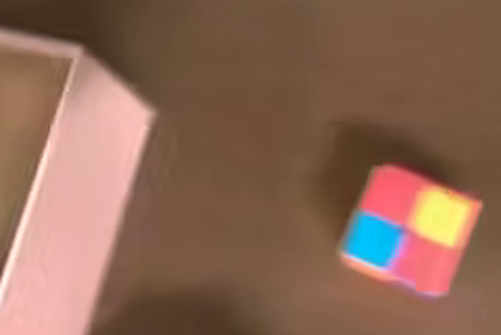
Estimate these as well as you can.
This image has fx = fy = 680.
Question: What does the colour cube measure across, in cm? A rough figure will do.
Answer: 5 cm

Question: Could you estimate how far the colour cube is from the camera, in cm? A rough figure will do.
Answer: 32 cm

